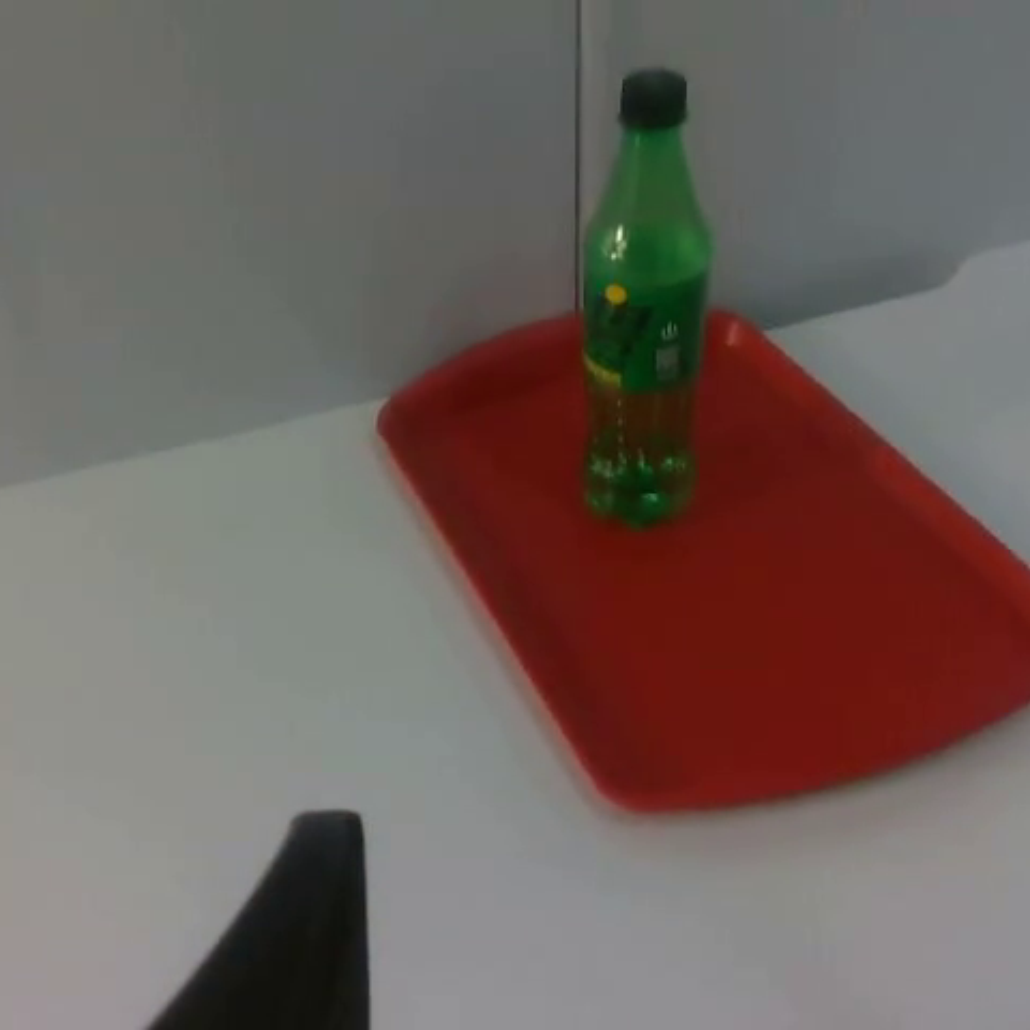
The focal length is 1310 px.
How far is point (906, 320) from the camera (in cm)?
86.5
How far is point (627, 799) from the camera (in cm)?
58.0
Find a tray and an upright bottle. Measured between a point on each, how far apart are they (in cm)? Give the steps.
Tray: at (777, 623), depth: about 66.6 cm
Upright bottle: at (646, 301), depth: about 63.1 cm
Gap in the image plane: about 17.2 cm
Depth gap = 66.6 - 63.1 = 3.5 cm
Straight-line distance = sqrt(gap in the image plane^2 + depth gap^2) = sqrt(17.2^2 + 3.5^2) = 17.6 cm
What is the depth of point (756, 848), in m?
0.571
